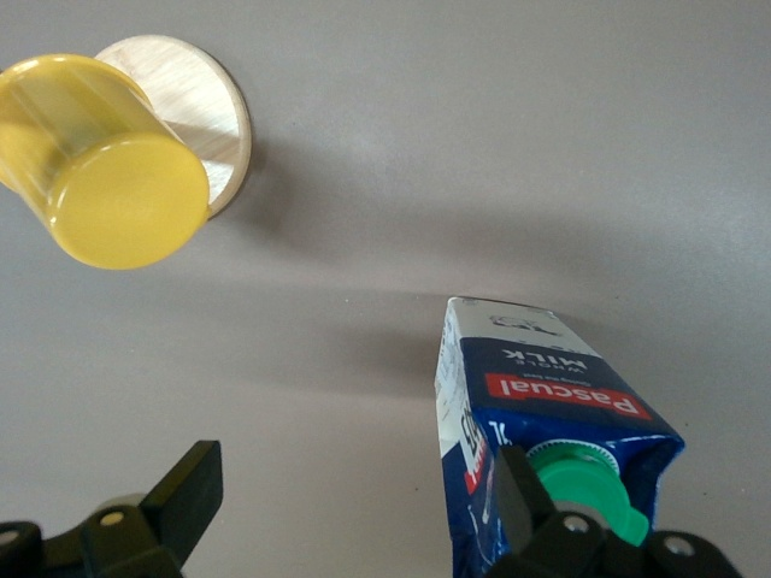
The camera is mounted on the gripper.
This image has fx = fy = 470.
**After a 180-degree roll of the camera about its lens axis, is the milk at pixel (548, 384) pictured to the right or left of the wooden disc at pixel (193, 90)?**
left

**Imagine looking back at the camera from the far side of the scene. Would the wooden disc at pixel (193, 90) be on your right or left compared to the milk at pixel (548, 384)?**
right

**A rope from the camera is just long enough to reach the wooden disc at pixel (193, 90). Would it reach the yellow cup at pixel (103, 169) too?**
yes

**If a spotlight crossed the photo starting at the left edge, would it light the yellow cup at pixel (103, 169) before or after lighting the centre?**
before

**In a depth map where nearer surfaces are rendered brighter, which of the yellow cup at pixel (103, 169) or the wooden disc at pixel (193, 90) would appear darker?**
the wooden disc

